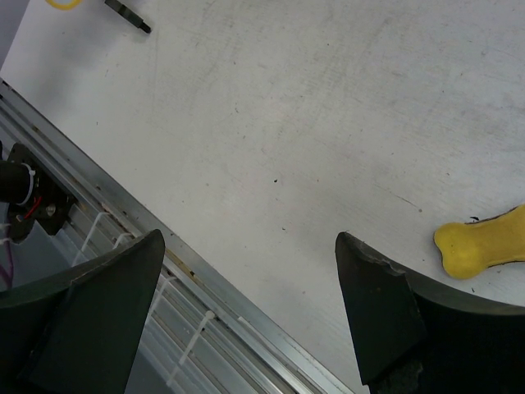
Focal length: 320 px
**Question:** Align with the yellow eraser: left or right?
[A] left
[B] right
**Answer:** B

